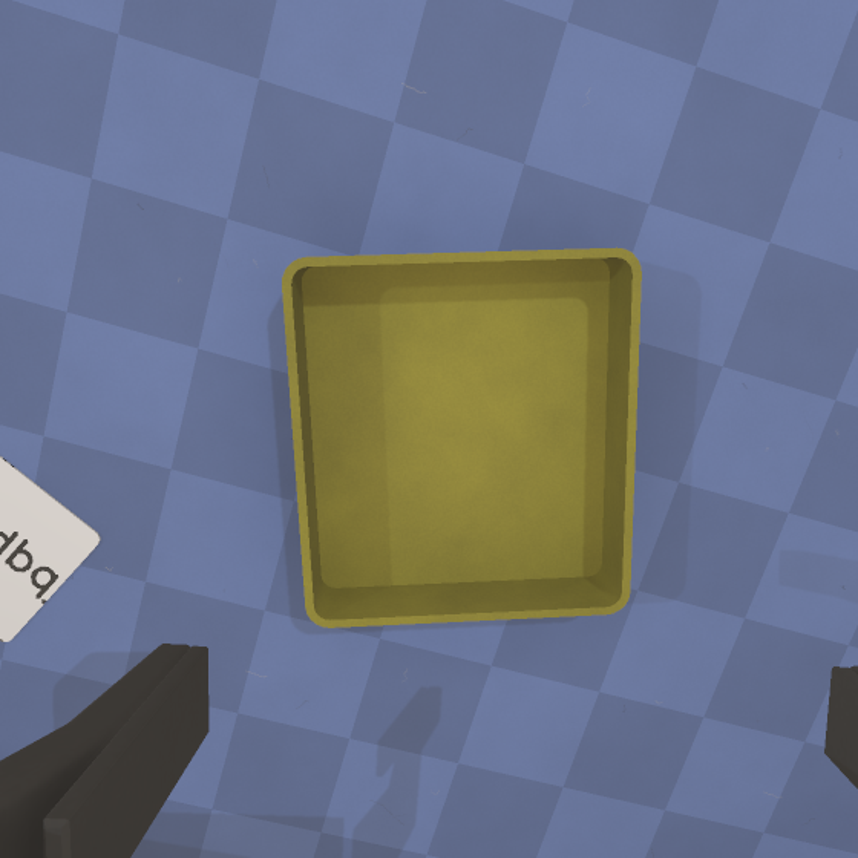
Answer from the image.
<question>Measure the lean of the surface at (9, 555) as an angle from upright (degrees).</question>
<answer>90</answer>
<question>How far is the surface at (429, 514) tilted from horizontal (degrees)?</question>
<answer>0</answer>
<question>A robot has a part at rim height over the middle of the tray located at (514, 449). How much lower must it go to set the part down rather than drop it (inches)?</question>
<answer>1</answer>
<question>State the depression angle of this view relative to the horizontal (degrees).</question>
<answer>77</answer>
